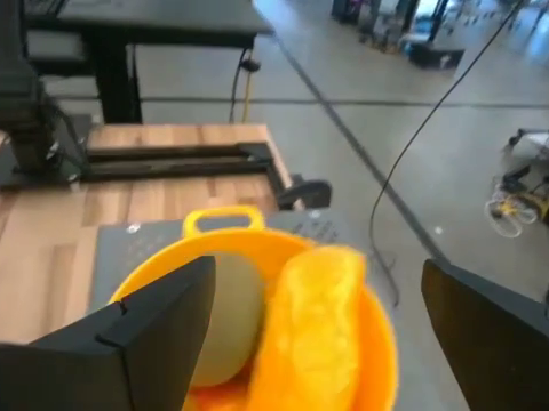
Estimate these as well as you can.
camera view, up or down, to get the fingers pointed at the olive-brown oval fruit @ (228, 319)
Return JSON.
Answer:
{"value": "down"}
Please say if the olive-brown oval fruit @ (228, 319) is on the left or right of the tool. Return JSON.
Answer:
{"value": "left"}
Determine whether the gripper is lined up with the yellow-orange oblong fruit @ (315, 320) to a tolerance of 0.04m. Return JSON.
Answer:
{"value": false}
